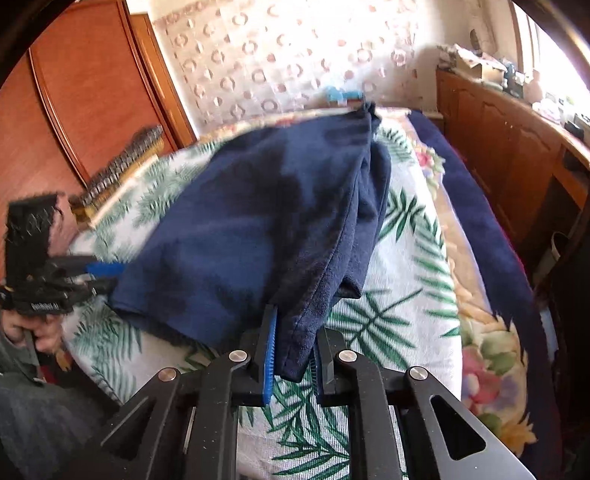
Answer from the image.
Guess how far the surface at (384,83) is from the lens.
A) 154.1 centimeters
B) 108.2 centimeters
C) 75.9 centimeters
A
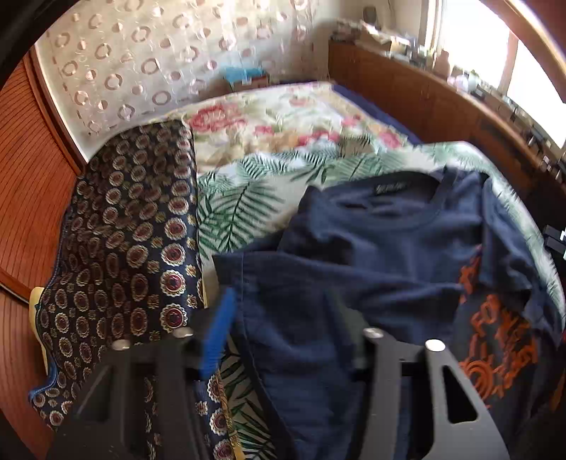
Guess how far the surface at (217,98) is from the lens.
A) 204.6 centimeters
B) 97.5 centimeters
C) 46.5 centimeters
B
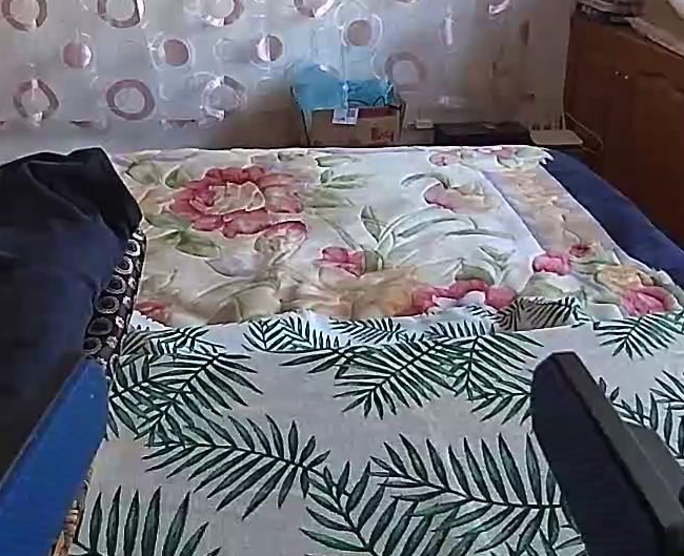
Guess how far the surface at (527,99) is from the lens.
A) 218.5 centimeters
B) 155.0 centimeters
A
